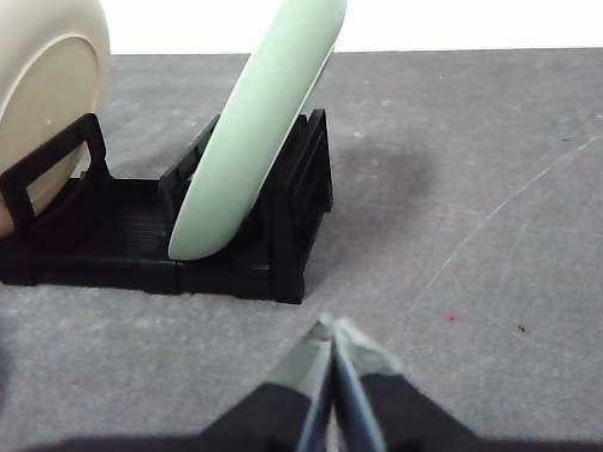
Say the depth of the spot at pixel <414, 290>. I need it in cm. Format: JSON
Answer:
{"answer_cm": 32.2}
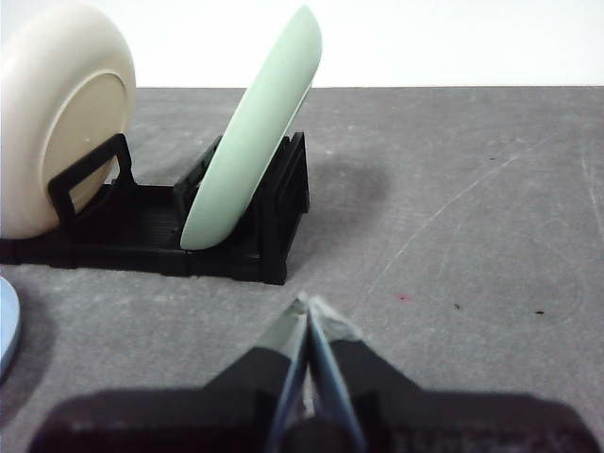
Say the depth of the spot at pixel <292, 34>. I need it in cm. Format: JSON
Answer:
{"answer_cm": 25.0}
